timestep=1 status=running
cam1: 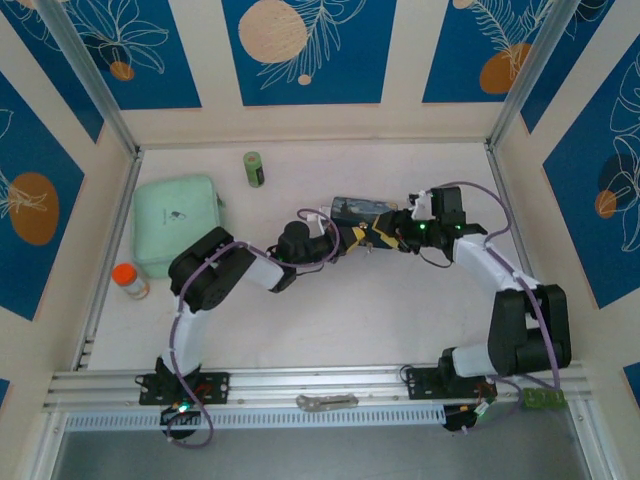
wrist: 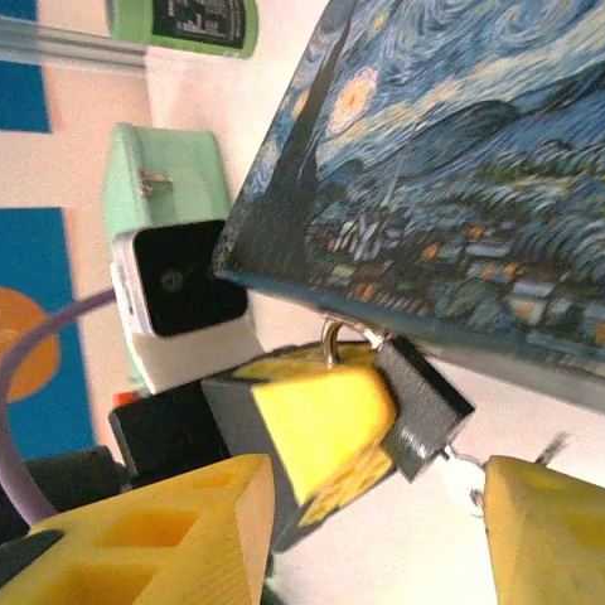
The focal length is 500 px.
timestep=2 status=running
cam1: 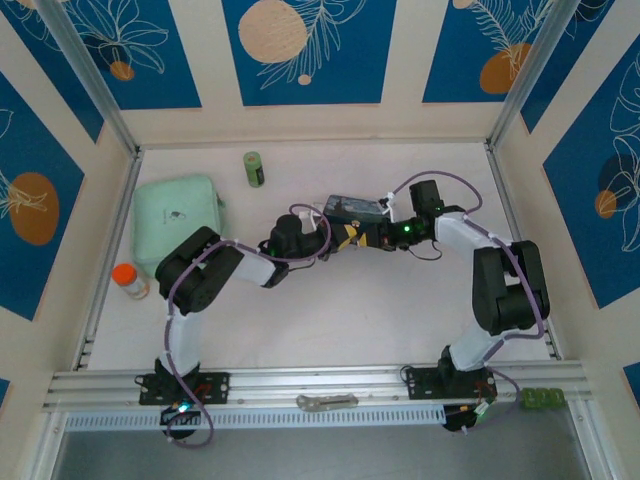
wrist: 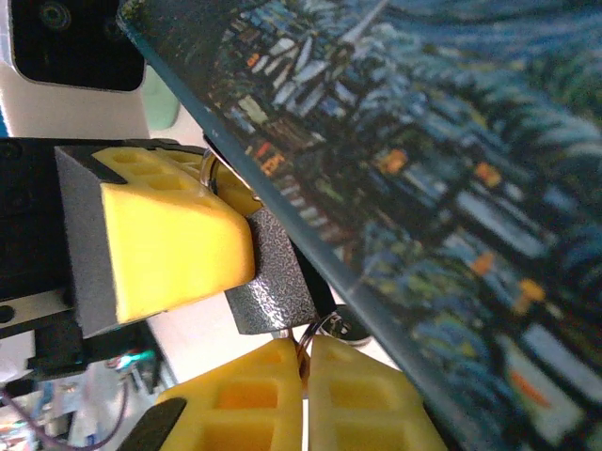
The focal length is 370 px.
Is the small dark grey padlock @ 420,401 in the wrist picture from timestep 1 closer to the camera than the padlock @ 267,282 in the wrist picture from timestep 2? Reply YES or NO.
NO.
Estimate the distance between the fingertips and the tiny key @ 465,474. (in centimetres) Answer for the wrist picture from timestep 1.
4.1
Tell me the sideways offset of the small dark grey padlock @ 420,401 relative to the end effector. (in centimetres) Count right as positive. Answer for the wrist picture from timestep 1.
+1.1
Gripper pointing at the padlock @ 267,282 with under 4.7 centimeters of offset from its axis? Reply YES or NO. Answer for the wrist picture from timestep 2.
YES.
